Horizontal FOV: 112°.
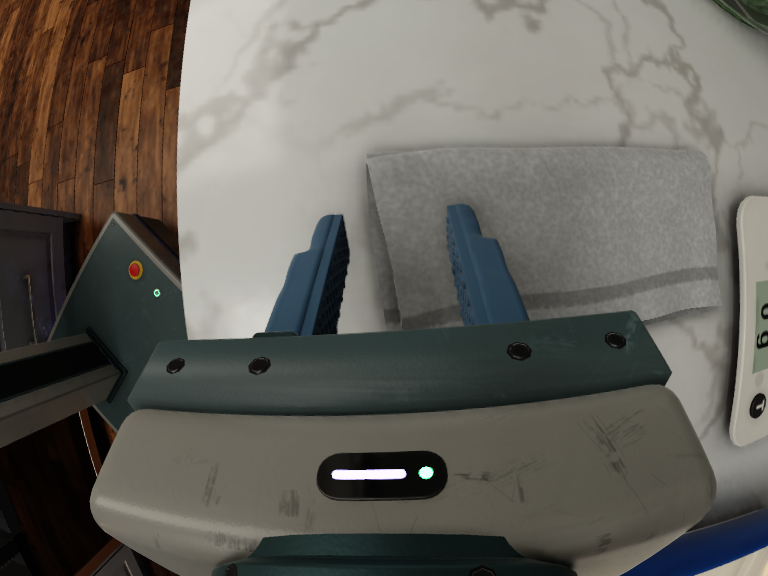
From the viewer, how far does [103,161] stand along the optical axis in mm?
1117

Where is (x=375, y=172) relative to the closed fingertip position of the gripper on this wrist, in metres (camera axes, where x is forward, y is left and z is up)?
(0.013, 0.009, 0.029)

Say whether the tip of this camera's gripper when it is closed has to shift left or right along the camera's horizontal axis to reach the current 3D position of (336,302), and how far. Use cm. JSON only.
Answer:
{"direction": "left", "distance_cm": 2.1}

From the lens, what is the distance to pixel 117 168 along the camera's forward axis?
111.6 centimetres

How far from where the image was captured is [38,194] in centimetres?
113.2

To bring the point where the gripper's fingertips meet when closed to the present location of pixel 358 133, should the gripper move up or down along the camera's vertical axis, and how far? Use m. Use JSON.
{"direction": "up", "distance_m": 0.056}

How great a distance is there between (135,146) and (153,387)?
1411mm

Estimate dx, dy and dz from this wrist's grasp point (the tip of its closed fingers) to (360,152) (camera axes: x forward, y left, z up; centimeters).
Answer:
(3.1, 1.7, 4.5)

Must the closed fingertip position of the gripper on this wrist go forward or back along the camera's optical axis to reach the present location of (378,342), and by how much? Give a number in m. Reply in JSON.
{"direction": "back", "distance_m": 0.085}

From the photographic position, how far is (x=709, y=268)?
0.583 feet

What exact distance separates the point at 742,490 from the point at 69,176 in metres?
1.853

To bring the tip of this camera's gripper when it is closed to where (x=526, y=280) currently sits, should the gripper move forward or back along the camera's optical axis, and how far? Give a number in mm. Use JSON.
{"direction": "forward", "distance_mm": 22}

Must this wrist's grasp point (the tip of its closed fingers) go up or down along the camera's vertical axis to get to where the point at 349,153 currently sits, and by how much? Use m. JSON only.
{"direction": "up", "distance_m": 0.045}

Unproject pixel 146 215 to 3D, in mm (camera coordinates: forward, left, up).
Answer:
(1120, 781, 239)

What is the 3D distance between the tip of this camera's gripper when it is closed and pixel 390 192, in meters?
0.025

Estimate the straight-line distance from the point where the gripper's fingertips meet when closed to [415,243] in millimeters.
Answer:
24

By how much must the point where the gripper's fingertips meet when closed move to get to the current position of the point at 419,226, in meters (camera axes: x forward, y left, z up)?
(0.020, -0.011, 0.005)

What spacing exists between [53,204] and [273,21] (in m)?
1.552

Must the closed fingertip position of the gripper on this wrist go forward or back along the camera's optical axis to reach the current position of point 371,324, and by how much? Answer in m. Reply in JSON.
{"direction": "forward", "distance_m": 0.035}

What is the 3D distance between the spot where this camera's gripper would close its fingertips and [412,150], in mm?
55
